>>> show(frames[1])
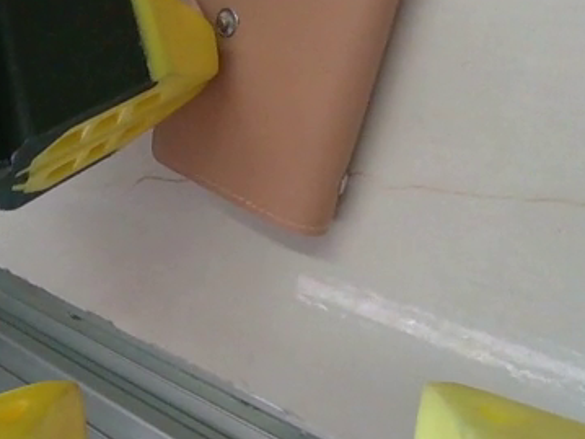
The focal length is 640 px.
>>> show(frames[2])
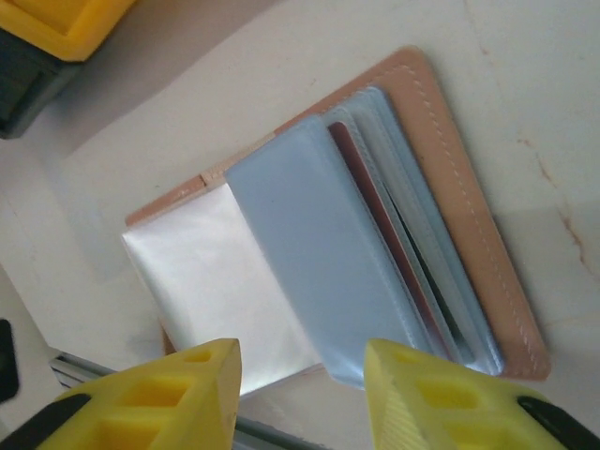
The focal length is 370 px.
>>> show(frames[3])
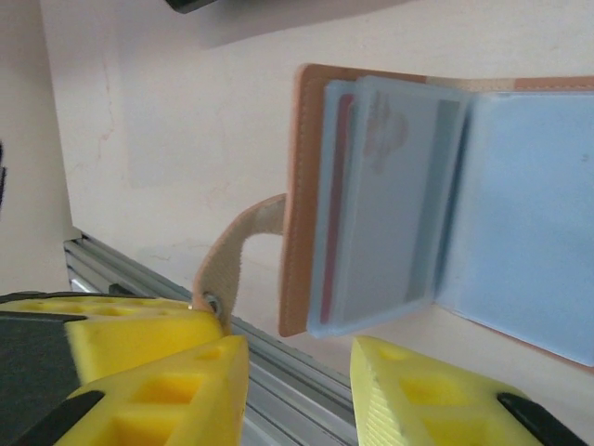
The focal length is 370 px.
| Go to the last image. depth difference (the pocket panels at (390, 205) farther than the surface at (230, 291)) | 2.9 cm |
